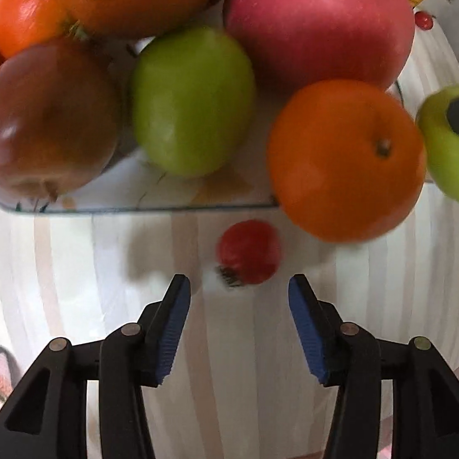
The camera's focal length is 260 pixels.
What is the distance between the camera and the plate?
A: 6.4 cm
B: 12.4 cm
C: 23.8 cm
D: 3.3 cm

B

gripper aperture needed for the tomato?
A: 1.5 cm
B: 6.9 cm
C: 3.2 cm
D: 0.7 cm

C

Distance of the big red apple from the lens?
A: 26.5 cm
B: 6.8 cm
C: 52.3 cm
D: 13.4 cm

B

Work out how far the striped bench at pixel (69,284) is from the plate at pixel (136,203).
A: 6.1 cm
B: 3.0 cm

A

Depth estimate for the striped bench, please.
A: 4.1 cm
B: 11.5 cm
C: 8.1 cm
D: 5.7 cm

B

